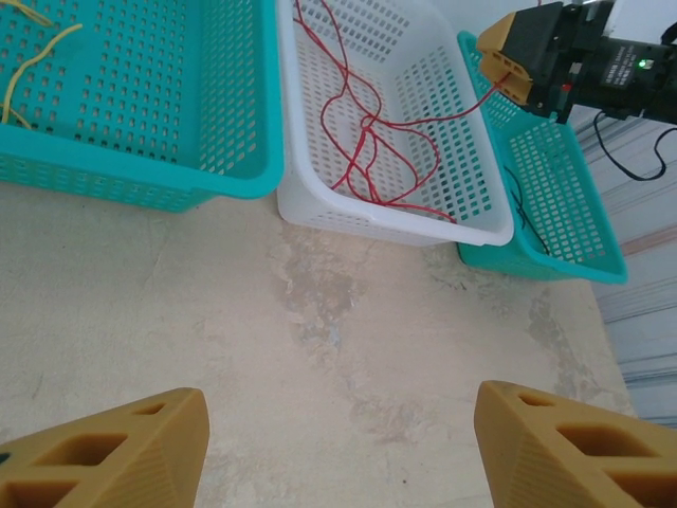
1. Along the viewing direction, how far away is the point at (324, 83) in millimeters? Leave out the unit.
507
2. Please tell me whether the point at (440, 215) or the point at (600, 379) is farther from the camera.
point at (600, 379)
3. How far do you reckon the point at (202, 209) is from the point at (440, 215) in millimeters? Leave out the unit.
272
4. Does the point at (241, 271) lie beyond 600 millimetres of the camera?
no
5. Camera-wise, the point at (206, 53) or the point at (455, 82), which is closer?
point at (206, 53)
